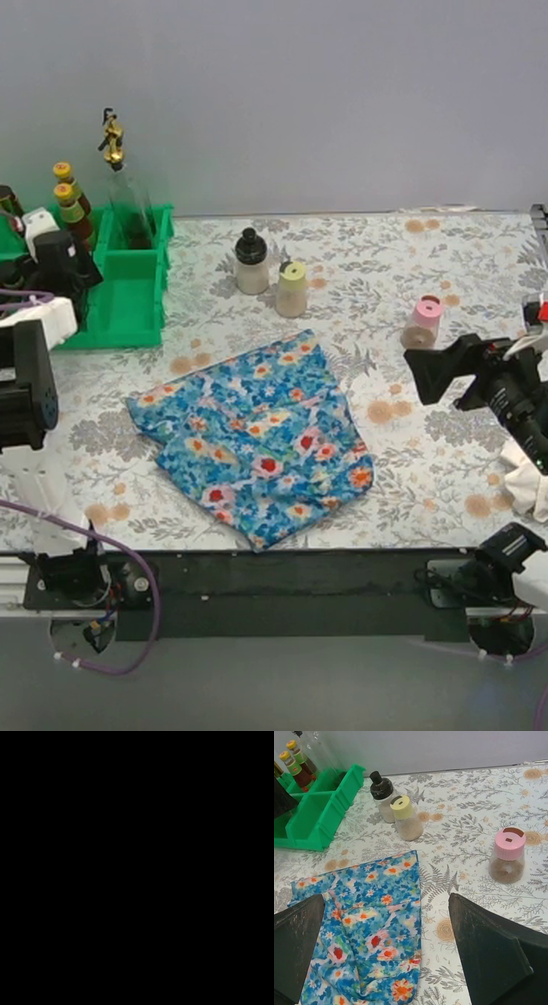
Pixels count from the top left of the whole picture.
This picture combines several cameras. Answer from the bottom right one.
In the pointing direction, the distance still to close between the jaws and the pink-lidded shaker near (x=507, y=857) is 180 mm.
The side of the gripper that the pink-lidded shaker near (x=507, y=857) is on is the right.
